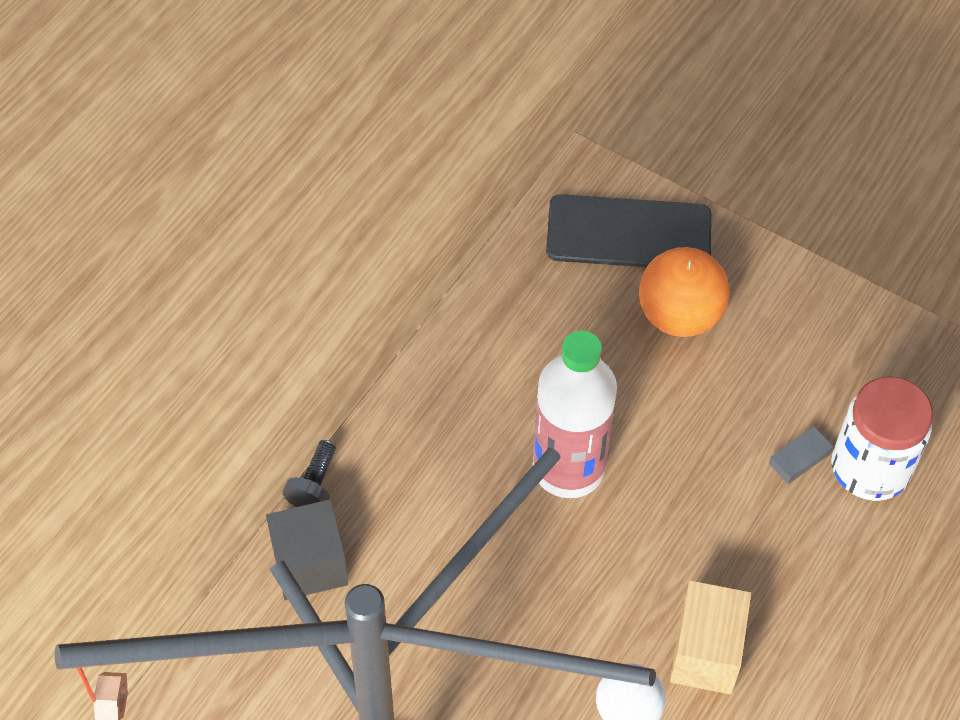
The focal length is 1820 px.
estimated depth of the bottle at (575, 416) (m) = 1.43
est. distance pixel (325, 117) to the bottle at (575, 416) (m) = 1.23
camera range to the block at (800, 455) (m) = 1.55
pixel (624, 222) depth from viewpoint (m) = 1.68
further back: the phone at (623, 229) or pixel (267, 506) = pixel (267, 506)
